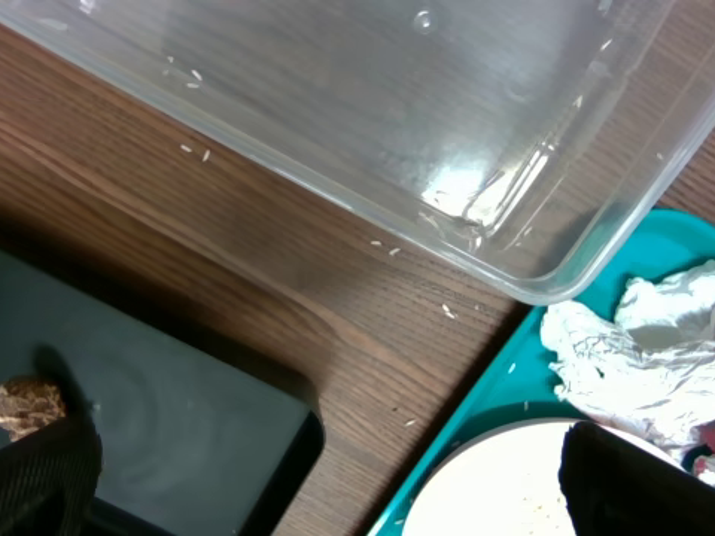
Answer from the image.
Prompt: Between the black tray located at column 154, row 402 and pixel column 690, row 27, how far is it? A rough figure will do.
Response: 0.37 m

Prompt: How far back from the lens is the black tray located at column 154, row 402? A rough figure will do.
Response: 0.30 m

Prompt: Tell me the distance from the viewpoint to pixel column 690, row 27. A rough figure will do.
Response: 0.26 m

